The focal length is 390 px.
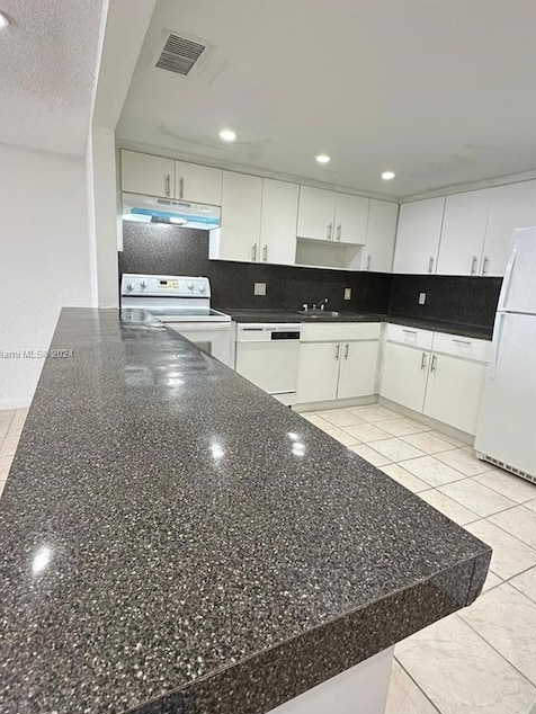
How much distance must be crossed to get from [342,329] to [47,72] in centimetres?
277

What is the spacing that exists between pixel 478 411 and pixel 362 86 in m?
2.45

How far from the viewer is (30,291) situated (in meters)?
3.34

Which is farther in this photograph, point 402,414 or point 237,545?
point 402,414

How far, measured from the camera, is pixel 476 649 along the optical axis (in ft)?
4.60

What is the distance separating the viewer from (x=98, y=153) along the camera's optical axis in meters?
2.35

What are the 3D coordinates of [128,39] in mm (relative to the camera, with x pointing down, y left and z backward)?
(-1125, 488, -1394)

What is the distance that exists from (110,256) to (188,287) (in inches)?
39.8

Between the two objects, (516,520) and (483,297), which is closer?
(516,520)

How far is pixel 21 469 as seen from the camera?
23.5 inches

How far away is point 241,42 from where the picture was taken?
1.65 m

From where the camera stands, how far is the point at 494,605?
1.58m

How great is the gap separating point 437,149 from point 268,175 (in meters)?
1.47

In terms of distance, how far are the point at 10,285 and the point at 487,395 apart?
3.82 metres

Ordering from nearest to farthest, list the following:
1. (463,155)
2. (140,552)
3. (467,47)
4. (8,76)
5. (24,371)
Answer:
(140,552) < (467,47) < (8,76) < (463,155) < (24,371)

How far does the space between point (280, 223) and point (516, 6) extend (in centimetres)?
248

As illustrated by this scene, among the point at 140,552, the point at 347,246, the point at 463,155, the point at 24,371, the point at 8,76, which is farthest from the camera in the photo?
the point at 347,246

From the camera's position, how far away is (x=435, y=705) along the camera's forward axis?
47.8 inches

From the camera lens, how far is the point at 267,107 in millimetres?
2253

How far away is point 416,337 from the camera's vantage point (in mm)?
3601

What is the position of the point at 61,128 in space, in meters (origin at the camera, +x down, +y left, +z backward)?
(-1.50, 1.34, -2.60)

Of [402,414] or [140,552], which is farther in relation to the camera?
[402,414]

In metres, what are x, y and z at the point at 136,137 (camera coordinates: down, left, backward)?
(-1.63, 0.97, -2.93)
